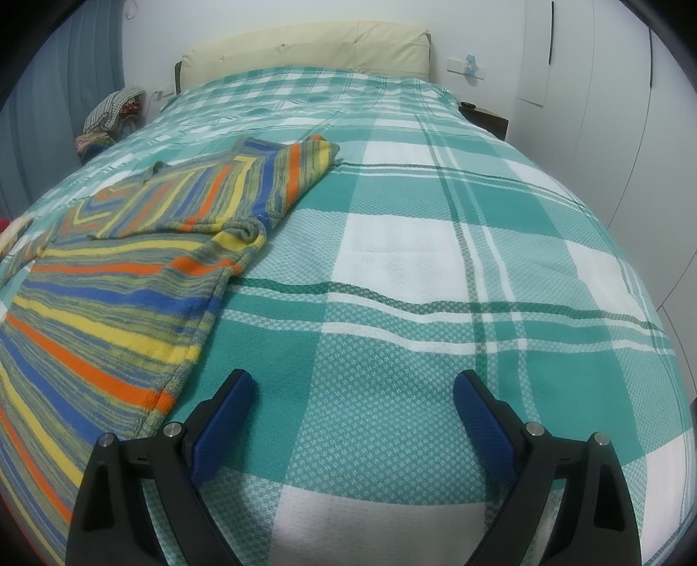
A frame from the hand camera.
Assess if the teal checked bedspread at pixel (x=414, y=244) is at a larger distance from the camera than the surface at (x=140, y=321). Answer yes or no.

yes

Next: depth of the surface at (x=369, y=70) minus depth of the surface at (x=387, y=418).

97.8cm

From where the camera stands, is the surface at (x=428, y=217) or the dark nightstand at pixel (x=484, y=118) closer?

the surface at (x=428, y=217)

